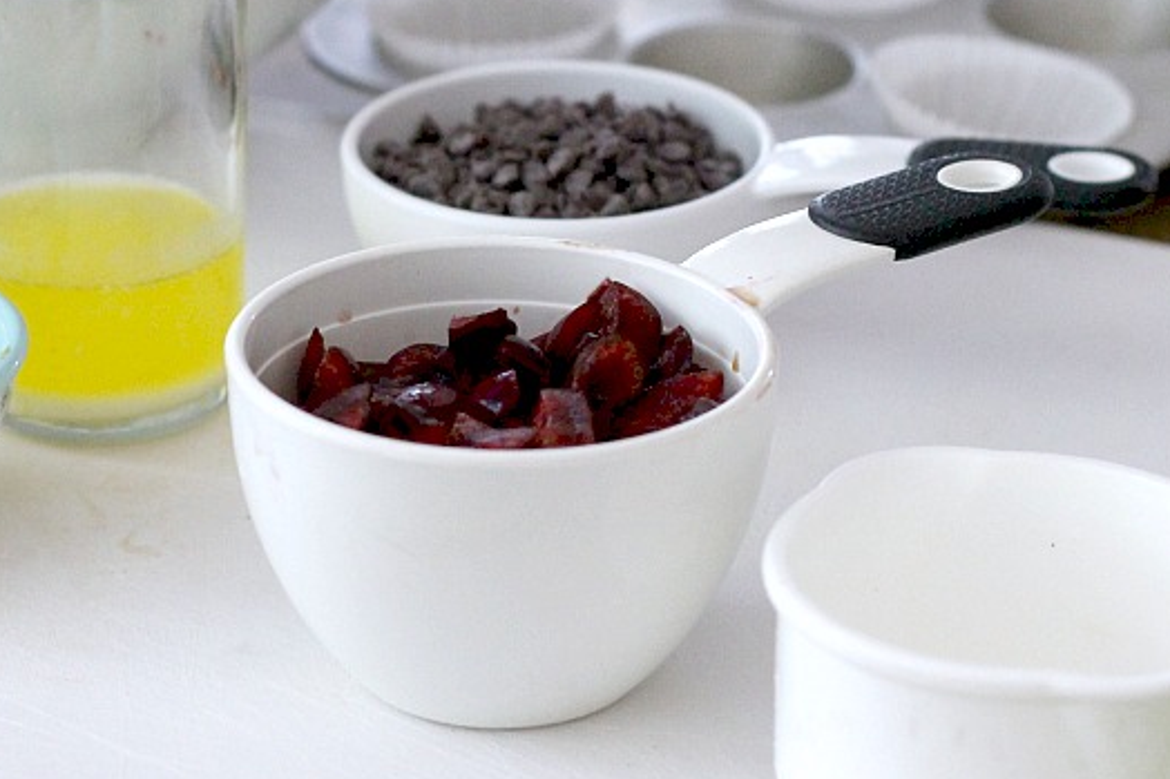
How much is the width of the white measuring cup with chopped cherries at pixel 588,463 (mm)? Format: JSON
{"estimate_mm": 77}
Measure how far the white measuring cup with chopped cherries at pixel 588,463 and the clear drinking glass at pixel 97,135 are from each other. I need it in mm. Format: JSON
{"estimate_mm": 163}
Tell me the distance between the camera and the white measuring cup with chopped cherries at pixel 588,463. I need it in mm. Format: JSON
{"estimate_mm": 583}
